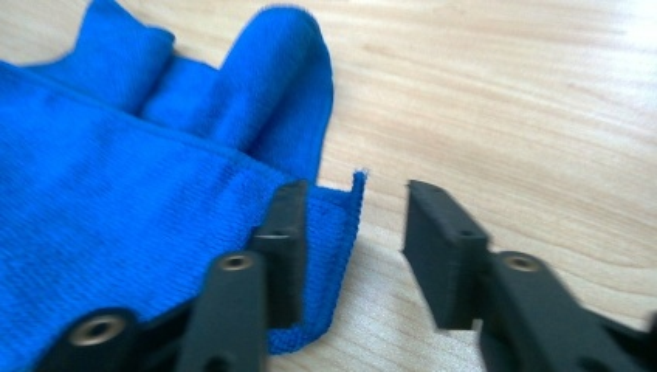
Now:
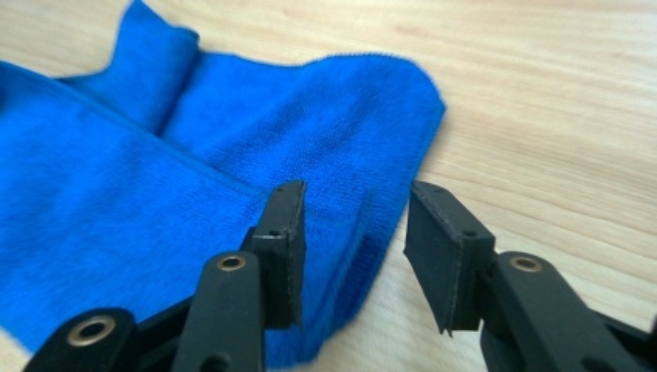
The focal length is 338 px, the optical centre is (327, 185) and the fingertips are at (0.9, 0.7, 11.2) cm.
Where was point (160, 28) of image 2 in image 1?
[132, 25]
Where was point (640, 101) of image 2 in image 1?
[592, 131]
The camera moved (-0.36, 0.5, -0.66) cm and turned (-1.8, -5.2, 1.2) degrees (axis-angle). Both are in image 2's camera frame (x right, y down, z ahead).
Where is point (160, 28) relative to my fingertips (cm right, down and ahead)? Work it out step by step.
Same point in image 1: (132, 25)
Lens distortion: small
With the camera's turn undone = (132, 25) rotated by (1.8, 5.2, -1.2) degrees = (165, 23)
Disparity in x = 165 − 160 = 5 px, too small to triangulate
Estimated depth ≈ 23.4 cm
Right of the camera ≈ -11.7 cm
Down from the camera ≈ -11.0 cm
Offset = (right, down, depth) − fingertips = (-11.7, -11.0, 23.4) − (0.9, 0.7, 11.2) = (-12.6, -11.7, 12.2) cm
Would the fingertips close on that exact spot? no
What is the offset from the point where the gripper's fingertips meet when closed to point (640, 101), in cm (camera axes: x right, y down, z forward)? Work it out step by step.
Same point in image 1: (592, 131)
Lens distortion: small
With the camera's turn undone = (592, 131) rotated by (1.8, 5.2, -1.2) degrees = (646, 109)
Disparity in y = 109 − 101 = 8 px, too small to triangulate
Estimated depth ≈ 15.3 cm
Right of the camera = (x − centre x) × depth / focal length = (640 − 327) × 15.3 / 338 = 14.2 cm
Down from the camera = (y − centre y) × depth / focal length = (101 − 185) × 15.3 / 338 = -3.8 cm
Offset = (right, down, depth) − fingertips = (14.2, -3.8, 15.3) − (0.9, 0.7, 11.2) = (13.3, -4.5, 4.1) cm
Would the fingertips close on that exact spot? no
